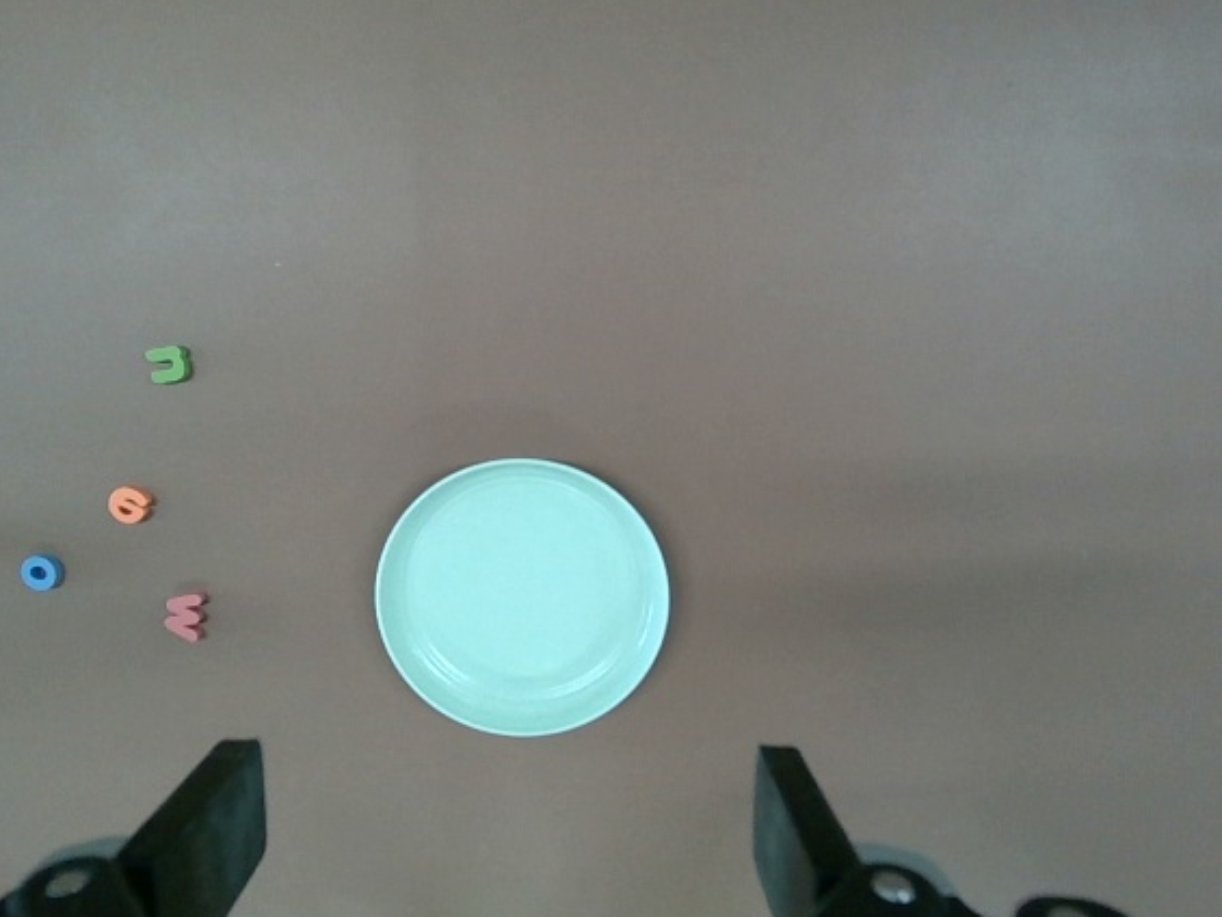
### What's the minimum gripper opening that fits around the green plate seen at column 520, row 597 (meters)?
Roughly 0.199 meters.

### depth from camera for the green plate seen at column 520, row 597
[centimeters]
I'd estimate 58.4 centimeters.

